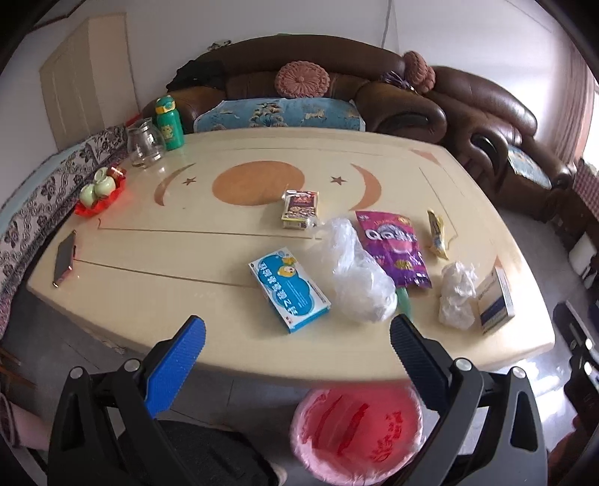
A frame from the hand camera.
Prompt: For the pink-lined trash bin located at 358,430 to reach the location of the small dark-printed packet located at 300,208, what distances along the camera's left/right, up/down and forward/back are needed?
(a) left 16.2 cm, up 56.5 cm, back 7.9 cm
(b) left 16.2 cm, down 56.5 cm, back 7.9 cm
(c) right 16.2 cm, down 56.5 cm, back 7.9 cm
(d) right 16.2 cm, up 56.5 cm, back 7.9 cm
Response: (a) left 16.2 cm, up 56.5 cm, back 7.9 cm

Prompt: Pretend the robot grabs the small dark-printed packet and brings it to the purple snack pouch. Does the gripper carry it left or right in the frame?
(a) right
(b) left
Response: (a) right

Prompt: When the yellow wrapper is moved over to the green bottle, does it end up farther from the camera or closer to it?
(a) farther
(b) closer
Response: (a) farther

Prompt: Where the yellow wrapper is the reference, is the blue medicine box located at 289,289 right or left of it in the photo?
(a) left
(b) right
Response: (a) left

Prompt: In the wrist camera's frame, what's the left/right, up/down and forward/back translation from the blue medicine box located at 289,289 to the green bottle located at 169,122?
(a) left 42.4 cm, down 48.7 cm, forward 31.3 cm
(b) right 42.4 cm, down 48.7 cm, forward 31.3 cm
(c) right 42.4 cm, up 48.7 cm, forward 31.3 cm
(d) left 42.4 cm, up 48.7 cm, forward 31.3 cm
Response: (d) left 42.4 cm, up 48.7 cm, forward 31.3 cm

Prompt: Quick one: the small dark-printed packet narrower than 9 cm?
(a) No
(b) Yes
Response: (b) Yes

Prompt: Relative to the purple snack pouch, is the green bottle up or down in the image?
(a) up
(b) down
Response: (a) up

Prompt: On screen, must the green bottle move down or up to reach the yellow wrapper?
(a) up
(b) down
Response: (b) down

